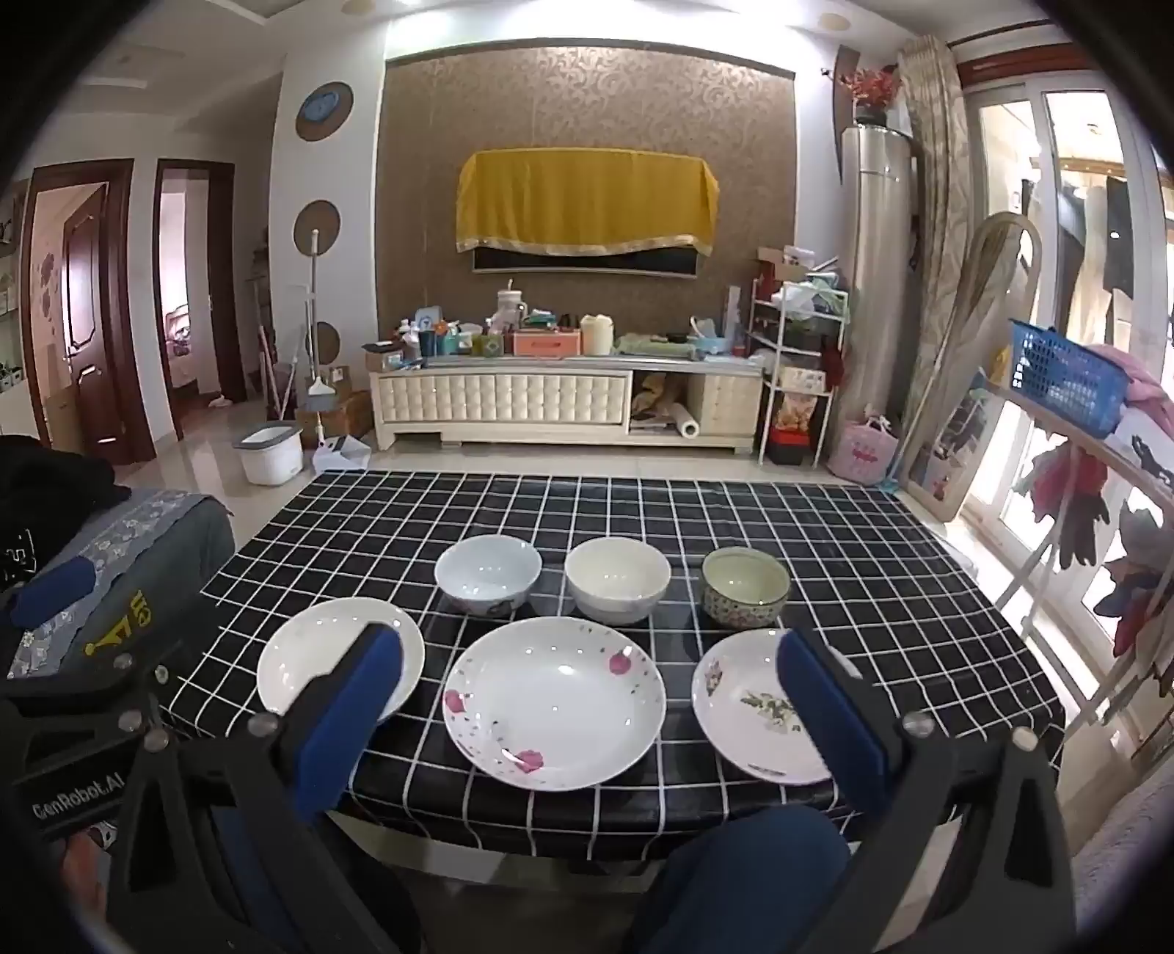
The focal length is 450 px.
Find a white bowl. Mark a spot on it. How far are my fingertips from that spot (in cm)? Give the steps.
Where the fingertips would meet: pixel (592, 621), depth ≈ 12.9 cm
White bowl: pixel (486, 574), depth ≈ 49.8 cm
Ahead = object depth - fingertip depth = 49.8 - 12.9 = 36.9 cm
Right of the fingertips ≈ -11.7 cm
Down from the fingertips ≈ 5.1 cm
Distance = √(ahead² + right² + down²) = √(36.9² + (-11.7)² + 5.1²) = 39.0 cm
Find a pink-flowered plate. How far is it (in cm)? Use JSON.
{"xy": [552, 704], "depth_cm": 37.0}
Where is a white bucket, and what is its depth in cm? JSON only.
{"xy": [271, 452], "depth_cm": 149.7}
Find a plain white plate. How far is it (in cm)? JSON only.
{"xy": [307, 647], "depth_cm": 38.4}
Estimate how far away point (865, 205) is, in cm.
139.9
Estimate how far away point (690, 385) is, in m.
2.03
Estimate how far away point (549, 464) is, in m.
1.83
